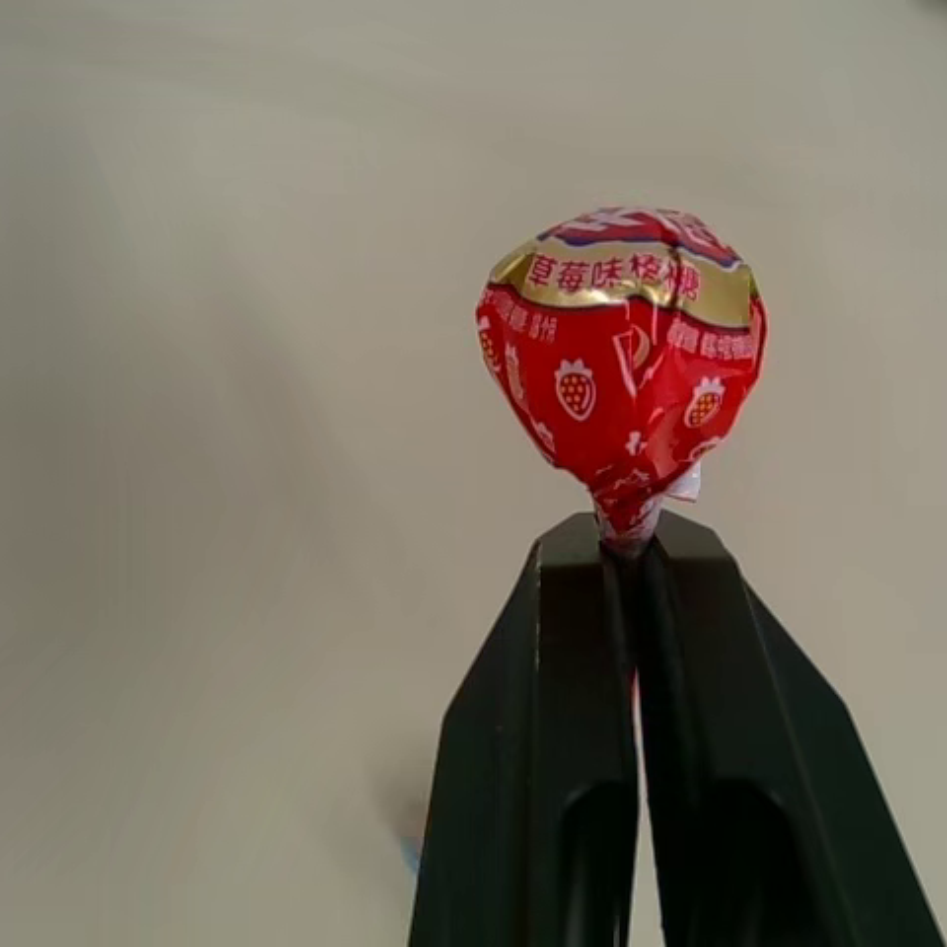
**I'm wondering whether the red lollipop is less wide than 50 mm.
Options: Yes | No**
Yes

